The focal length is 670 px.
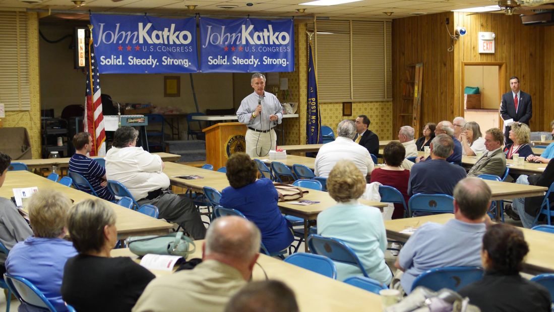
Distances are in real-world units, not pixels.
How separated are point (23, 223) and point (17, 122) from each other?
281 inches

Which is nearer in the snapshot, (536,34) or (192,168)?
(192,168)

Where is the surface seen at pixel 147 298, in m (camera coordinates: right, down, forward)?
(-0.41, 0.45, 2.11)

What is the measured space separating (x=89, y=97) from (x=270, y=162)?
155 inches

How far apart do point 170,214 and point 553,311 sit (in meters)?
3.93

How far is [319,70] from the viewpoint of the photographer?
527 inches

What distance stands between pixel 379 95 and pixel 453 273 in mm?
11412

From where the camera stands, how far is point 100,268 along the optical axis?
2.69m

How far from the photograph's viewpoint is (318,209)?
4.83m

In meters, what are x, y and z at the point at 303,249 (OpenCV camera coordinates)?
(0.26, 0.92, 6.59)

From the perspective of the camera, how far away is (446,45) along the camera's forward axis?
1299 cm

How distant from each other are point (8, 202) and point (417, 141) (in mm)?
6716

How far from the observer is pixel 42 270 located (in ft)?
10.5

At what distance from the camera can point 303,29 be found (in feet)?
43.0

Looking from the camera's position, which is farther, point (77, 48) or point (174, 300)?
point (77, 48)

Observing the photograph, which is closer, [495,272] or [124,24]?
[495,272]

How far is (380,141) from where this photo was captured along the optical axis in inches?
485

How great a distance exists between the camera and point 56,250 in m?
3.22

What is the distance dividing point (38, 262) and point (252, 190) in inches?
73.0

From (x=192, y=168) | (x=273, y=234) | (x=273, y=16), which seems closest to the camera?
(x=273, y=234)

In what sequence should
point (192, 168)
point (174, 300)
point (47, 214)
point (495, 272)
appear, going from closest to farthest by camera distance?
point (174, 300) → point (495, 272) → point (47, 214) → point (192, 168)

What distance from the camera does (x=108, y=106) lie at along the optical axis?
13.9m

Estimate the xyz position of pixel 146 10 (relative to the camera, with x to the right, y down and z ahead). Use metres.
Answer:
(-2.24, -2.50, 11.48)
